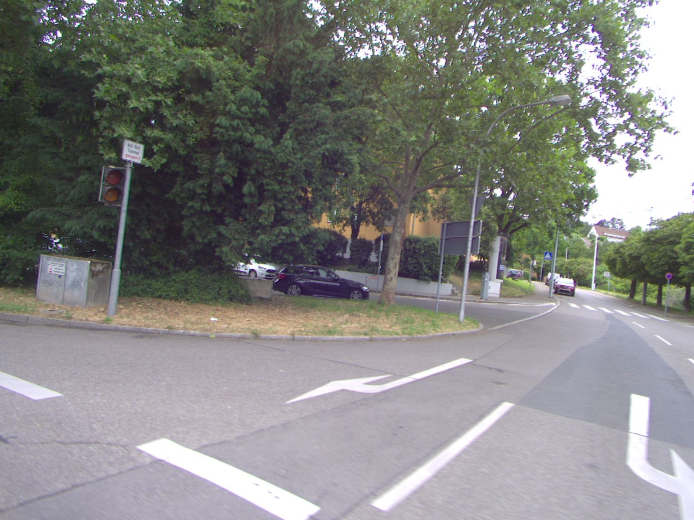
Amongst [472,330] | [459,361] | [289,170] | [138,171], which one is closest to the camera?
[459,361]

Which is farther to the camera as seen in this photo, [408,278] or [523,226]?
[523,226]

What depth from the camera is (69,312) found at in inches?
366

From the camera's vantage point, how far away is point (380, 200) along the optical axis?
28.5 meters

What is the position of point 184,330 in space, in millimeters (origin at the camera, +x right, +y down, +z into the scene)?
(-3292, 1384, 8852)

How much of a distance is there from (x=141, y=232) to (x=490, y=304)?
1895 centimetres

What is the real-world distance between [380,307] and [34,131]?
10828 mm

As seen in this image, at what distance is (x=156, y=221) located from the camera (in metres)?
11.6

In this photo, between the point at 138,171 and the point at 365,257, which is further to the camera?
the point at 365,257

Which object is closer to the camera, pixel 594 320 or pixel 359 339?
pixel 359 339

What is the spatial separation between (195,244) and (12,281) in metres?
4.98

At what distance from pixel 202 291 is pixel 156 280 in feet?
4.38

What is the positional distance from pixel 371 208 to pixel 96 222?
85.0 ft

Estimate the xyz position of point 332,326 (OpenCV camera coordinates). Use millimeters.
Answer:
(-364, 1617, 10870)

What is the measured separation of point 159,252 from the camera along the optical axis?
12047 millimetres

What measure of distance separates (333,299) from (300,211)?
7492 mm

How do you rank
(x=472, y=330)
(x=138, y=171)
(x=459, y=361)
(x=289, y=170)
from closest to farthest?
(x=459, y=361) < (x=289, y=170) < (x=138, y=171) < (x=472, y=330)

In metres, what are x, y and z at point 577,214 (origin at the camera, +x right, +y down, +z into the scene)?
(17.58, -3.36, 31.90)

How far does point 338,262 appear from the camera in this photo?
3202 centimetres

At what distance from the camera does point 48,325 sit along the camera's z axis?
8.52 metres

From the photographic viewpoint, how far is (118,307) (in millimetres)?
10168

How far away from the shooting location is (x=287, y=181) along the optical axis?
33.3 ft

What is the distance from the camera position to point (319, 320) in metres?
11.5
